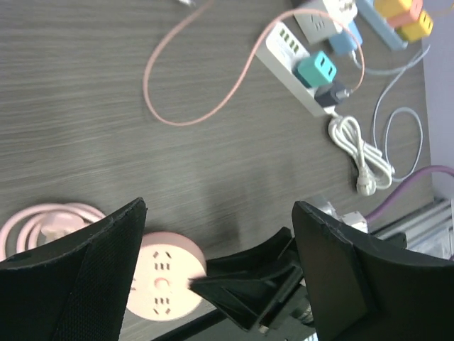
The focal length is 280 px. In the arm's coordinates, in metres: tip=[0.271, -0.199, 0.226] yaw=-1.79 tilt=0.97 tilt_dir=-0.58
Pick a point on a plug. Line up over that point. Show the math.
Plug: at (316, 71)
Spot straight below the gripper: (141, 187)
Offset right in the image ≈ 0.212 m
Offset up in the image ≈ 0.154 m
Image right, in the arm's axes = (cos(yaw), sin(yaw)) = (cos(-1.79), sin(-1.79)) = (-0.217, -0.976)
Image up, in the arm's axes = (-sin(yaw), cos(yaw)) = (0.976, -0.217)
Move = offset right × image right + offset up × image up = 0.212 × (-0.217, -0.976) + 0.154 × (0.976, -0.217) = (0.104, -0.240) m
New position = tip + move = (0.271, -0.199) + (0.104, -0.240) = (0.375, -0.439) m
Length of the move = √(0.104² + (-0.240)²) = 0.262 m
Already lined up (within 0.02 m)? 0.262 ≥ 0.02, so no
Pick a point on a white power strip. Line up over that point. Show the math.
White power strip: at (281, 50)
Spot straight below the gripper: (141, 187)
Offset right in the image ≈ 0.182 m
Offset up in the image ≈ 0.190 m
Image right, in the arm's axes = (cos(yaw), sin(yaw)) = (cos(-1.79), sin(-1.79)) = (-0.217, -0.976)
Image up, in the arm's axes = (-sin(yaw), cos(yaw)) = (0.976, -0.217)
Move = offset right × image right + offset up × image up = 0.182 × (-0.217, -0.976) + 0.190 × (0.976, -0.217) = (0.146, -0.219) m
New position = tip + move = (0.271, -0.199) + (0.146, -0.219) = (0.417, -0.418) m
Length of the move = √(0.146² + (-0.219)²) = 0.263 m
Already lined up (within 0.02 m)? 0.263 ≥ 0.02, so no
